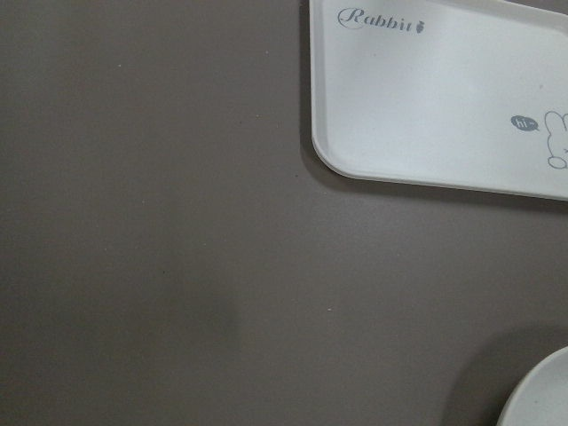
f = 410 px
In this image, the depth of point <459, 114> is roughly 362 millimeters.
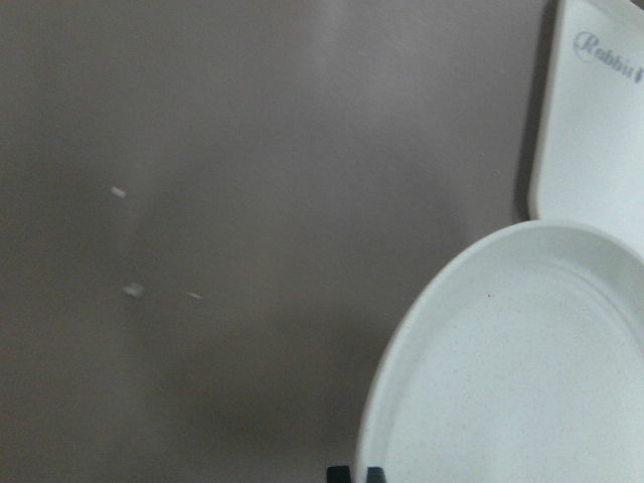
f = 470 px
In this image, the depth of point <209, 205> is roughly 237 millimeters.
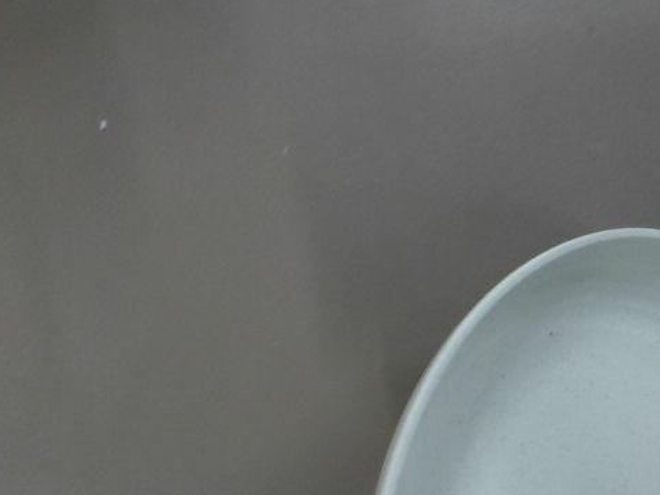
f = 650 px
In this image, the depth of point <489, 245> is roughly 223 millimeters.
